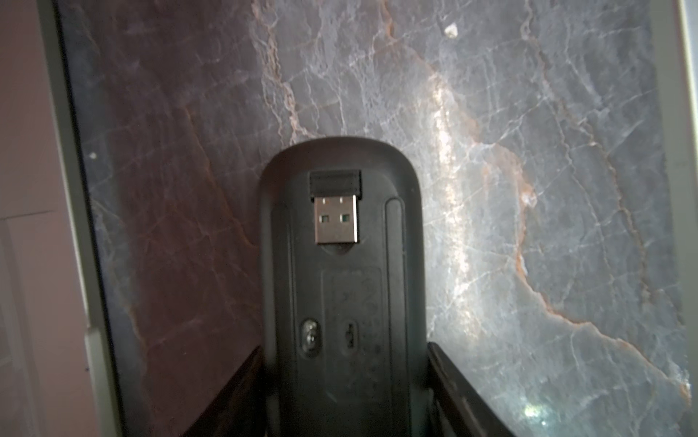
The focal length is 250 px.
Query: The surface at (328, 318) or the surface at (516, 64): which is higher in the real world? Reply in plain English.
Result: Of the surface at (328, 318) and the surface at (516, 64), the surface at (328, 318) is higher.
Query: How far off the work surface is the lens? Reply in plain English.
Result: The lens's height over the work surface is 9.7 centimetres.
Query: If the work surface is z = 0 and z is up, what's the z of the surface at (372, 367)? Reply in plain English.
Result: Measured up from the work surface, the surface at (372, 367) is at 2.6 centimetres.
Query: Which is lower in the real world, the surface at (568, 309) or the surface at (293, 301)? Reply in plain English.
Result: The one that's lower is the surface at (568, 309).
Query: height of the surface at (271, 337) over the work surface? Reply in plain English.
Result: Relative to the work surface, the height of the surface at (271, 337) is 2.4 centimetres.
